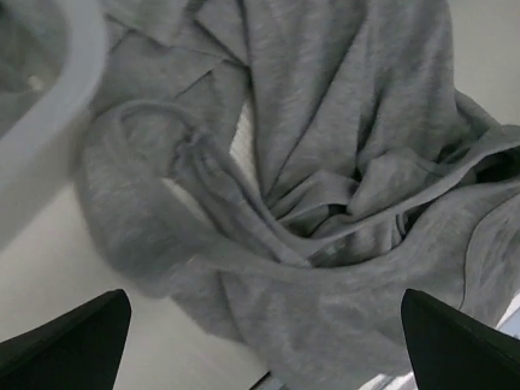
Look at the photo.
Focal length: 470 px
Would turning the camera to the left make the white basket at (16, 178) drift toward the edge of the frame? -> no
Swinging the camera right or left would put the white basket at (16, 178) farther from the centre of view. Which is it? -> right
